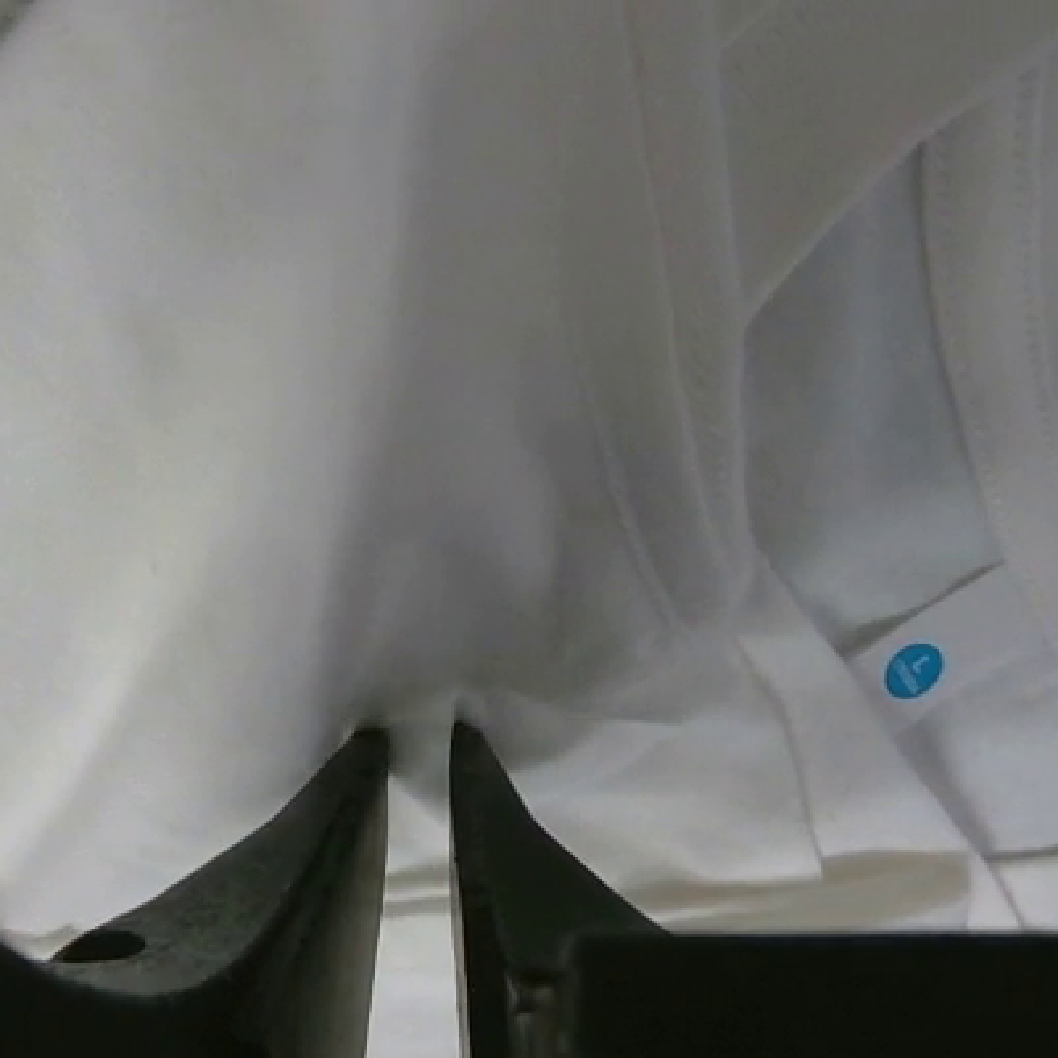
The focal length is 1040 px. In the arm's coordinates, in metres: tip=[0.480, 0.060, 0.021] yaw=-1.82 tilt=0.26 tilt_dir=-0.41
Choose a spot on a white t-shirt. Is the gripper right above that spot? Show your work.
White t-shirt: at (302, 370)
Spot straight below the gripper: (416, 755)
Gap right in the image ≈ -0.010 m
Gap up in the image ≈ 0.059 m
Image right, in the arm's axes = (cos(yaw), sin(yaw)) = (cos(-1.82), sin(-1.82)) = (-0.247, -0.969)
Image up, in the arm's axes = (-sin(yaw), cos(yaw)) = (0.969, -0.247)
Move = gap right × image right + gap up × image up = -0.010 × (-0.247, -0.969) + 0.059 × (0.969, -0.247) = (0.060, -0.005) m
Goal = tip + move = (0.480, 0.060) + (0.060, -0.005) = (0.540, 0.055) m
Distance to move = √(0.060² + (-0.005)²) = 0.060 m
Lined up (within 0.02 m)? 0.060 ≥ 0.02, so no
